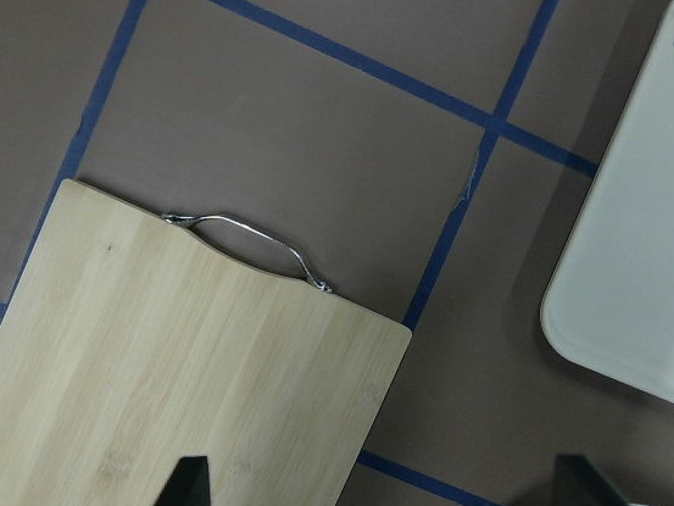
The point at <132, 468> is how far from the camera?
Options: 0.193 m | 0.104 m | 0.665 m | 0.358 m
0.358 m
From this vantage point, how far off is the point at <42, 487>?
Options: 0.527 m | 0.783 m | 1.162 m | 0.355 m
0.355 m
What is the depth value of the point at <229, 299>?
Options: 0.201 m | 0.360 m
0.360 m
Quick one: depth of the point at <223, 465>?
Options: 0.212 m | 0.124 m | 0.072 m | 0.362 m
0.362 m
